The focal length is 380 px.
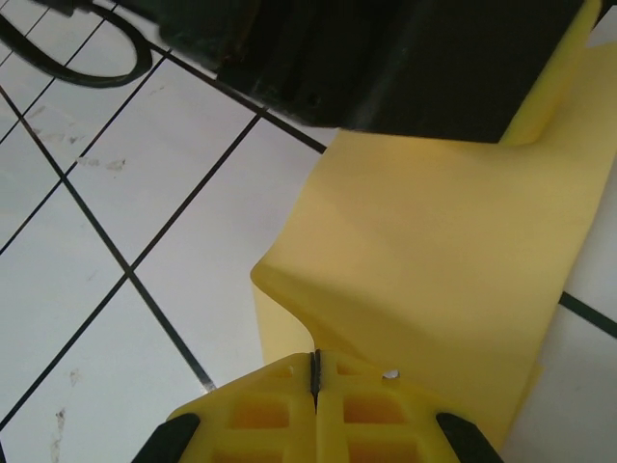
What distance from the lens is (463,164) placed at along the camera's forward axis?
0.131 meters

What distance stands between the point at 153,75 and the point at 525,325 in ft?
0.777

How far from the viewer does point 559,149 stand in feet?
0.392

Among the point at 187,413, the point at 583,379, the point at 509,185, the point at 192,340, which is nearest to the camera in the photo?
the point at 187,413

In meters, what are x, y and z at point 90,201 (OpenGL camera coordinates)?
(-0.124, 0.020, -0.215)

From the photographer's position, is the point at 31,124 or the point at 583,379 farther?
the point at 31,124

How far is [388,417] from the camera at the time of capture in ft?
0.234

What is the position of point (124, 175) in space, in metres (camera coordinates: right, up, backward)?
(-0.102, 0.034, -0.210)

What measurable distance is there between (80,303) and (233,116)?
0.396 feet

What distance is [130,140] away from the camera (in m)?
0.220

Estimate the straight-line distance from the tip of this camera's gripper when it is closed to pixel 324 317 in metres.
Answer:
0.042

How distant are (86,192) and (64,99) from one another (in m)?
0.099

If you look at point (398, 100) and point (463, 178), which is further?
point (463, 178)

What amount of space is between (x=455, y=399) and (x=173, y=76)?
0.724ft

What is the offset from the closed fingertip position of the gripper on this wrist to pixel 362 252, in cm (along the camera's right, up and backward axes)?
(1.7, 2.8, -4.3)

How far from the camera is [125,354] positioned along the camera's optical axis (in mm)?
165

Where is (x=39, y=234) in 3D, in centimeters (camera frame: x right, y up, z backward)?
(-16.0, 0.0, -22.4)

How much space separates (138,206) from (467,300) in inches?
6.38

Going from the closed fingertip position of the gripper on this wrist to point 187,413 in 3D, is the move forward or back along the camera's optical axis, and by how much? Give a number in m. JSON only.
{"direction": "back", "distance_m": 0.029}

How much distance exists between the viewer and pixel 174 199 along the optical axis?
0.615 feet

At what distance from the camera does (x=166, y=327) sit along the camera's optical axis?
0.162 meters

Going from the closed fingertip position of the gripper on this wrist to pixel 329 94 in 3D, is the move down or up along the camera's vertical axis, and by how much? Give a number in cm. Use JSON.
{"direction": "up", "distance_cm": 6.4}

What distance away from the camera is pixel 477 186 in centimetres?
12.7

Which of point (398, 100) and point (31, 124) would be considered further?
point (31, 124)

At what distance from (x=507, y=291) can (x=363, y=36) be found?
0.083 metres

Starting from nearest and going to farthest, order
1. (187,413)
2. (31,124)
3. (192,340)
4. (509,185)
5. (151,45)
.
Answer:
(187,413) < (509,185) < (192,340) < (151,45) < (31,124)

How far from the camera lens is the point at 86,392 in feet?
0.547
